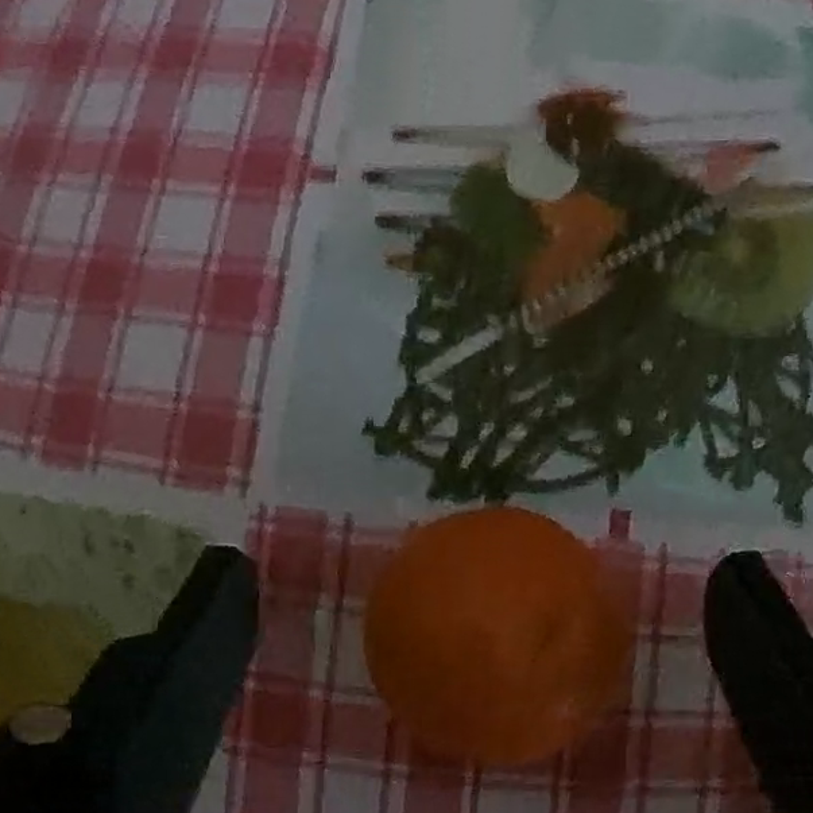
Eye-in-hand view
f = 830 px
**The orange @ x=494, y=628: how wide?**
3.5 cm.

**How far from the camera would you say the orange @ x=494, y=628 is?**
10.2 cm.

